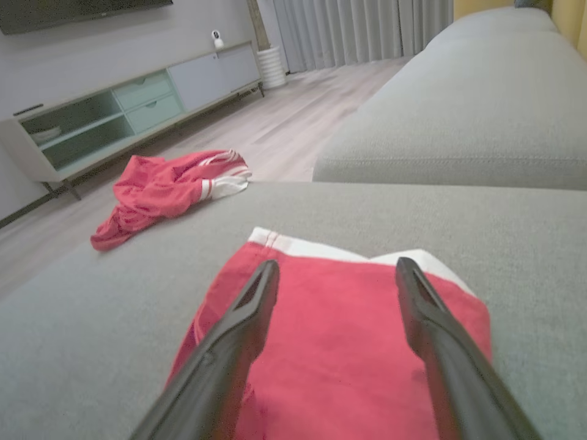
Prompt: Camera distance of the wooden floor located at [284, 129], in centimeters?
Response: Maybe 209.4 centimeters.

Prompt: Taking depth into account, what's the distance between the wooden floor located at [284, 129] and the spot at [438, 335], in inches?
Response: About 83.5 inches apart.

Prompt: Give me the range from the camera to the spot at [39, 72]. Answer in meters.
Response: Maybe 2.020 meters.

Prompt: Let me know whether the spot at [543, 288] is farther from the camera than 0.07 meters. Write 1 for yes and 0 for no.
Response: 1

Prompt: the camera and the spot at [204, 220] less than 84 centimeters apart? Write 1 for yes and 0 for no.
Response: 1

